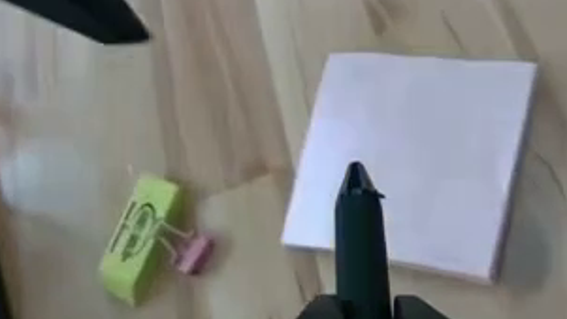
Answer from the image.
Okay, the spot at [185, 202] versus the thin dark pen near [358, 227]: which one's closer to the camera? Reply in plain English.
When the spot at [185, 202] and the thin dark pen near [358, 227] are compared by distance to the camera, the closer is the thin dark pen near [358, 227].
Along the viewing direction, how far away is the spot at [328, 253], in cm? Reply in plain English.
The estimated depth of the spot at [328, 253] from the camera is 21 cm.
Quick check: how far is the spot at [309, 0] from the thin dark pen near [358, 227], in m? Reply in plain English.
As the crow flies, the spot at [309, 0] to the thin dark pen near [358, 227] is 0.17 m.
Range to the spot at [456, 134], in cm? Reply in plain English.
Relative to the camera, the spot at [456, 134] sits at a depth of 20 cm.
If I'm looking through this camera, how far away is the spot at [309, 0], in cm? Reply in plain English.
The spot at [309, 0] has a depth from the camera of 26 cm.
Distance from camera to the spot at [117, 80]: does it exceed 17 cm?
Yep
